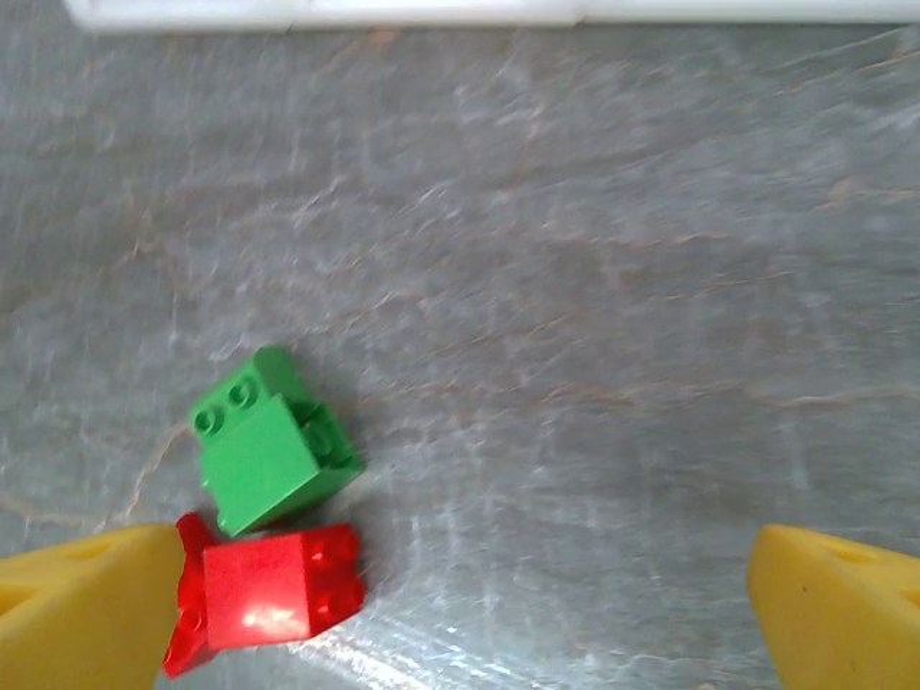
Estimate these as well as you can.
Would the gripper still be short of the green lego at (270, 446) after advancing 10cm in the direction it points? No
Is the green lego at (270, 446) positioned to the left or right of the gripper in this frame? Left
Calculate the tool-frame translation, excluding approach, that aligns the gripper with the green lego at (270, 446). Left 6.5cm, then down 4.0cm
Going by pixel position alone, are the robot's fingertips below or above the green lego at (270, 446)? Below
